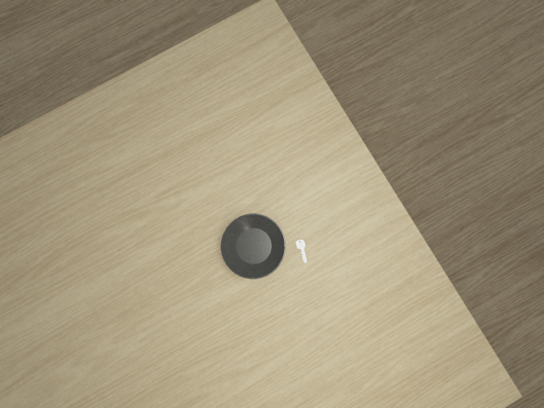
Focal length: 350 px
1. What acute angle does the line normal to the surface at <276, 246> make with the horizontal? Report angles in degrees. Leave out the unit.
58
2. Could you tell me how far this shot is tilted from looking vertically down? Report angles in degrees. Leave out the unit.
7
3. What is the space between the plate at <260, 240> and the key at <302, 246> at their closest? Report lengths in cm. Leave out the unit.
3.1
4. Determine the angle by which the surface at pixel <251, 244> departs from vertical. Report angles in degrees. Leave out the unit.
90
